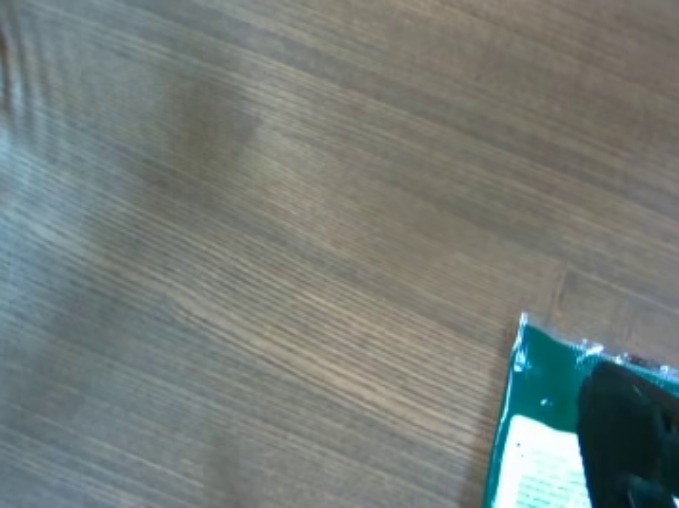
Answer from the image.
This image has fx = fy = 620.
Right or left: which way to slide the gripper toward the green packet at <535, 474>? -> Right.
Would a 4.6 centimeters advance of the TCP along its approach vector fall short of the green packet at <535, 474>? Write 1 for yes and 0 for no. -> 1
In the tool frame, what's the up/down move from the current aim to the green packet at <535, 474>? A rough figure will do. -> Down: 15 centimeters.
